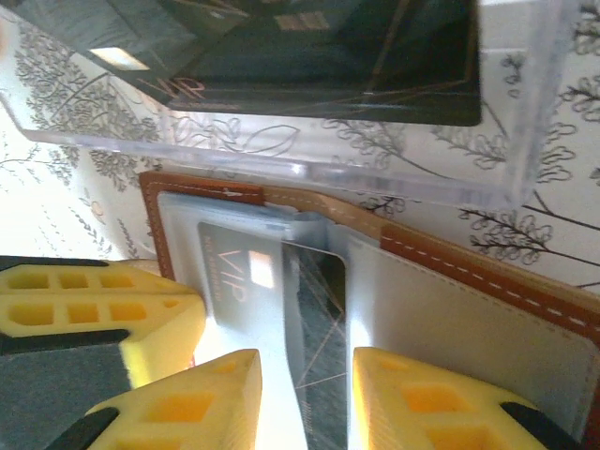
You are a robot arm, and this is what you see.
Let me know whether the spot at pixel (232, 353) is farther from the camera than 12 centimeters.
no
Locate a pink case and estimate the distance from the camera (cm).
no pink case in view
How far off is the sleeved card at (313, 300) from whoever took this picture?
about 10.3 centimeters
